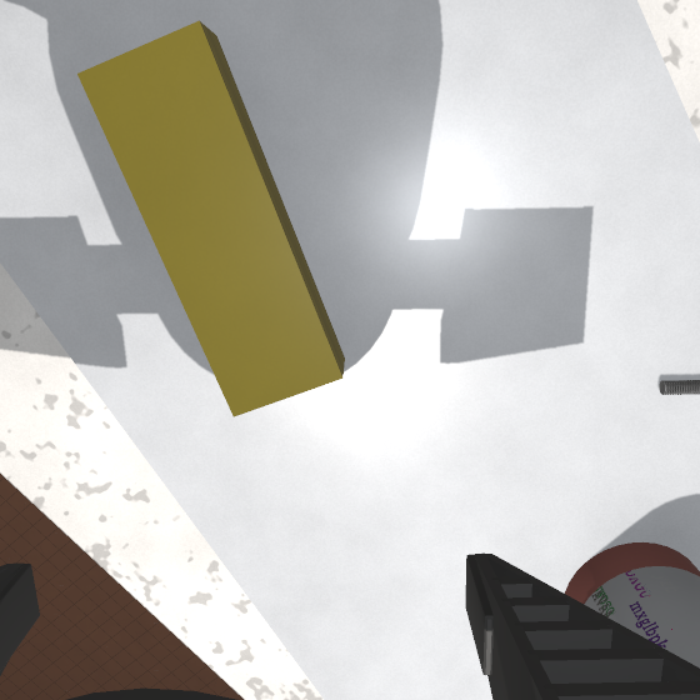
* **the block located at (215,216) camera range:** 19.0 cm
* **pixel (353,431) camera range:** 23.1 cm
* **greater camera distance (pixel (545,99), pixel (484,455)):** pixel (484,455)
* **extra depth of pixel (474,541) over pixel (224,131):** 5.9 cm
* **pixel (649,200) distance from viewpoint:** 20.7 cm
